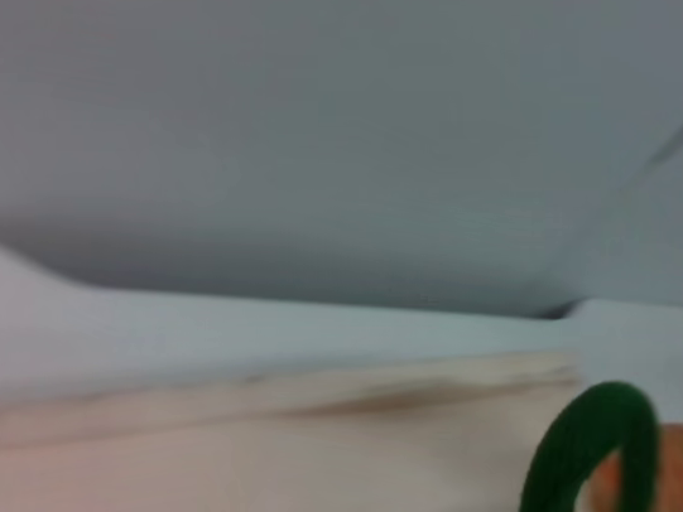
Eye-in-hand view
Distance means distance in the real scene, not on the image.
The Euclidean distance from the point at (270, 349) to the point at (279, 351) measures 0.2 inches.
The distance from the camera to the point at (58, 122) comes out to 12.0 inches.
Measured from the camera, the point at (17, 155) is 12.3 inches away.
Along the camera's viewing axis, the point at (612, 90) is 14.3 inches out.
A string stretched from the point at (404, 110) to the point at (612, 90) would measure 4.1 inches.
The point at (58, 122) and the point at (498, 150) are 7.9 inches apart.
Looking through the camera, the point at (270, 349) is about 13.9 inches away.
